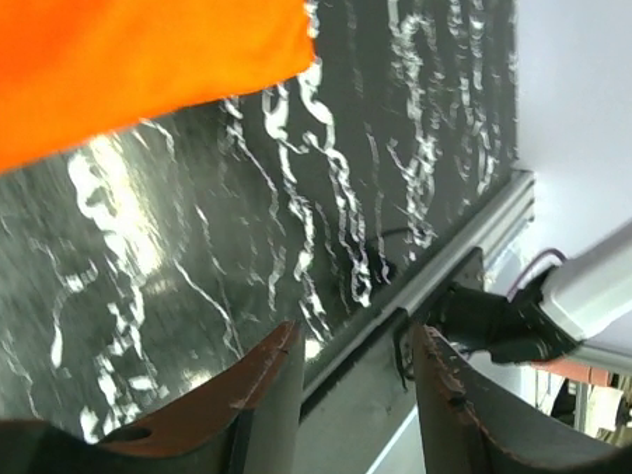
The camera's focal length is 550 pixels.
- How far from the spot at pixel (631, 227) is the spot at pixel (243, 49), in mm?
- about 321 mm
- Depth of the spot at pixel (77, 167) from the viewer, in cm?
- about 26.1 cm
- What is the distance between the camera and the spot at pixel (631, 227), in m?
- about 0.412 m
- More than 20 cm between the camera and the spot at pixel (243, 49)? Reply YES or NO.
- YES
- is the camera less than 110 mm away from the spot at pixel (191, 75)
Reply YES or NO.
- NO
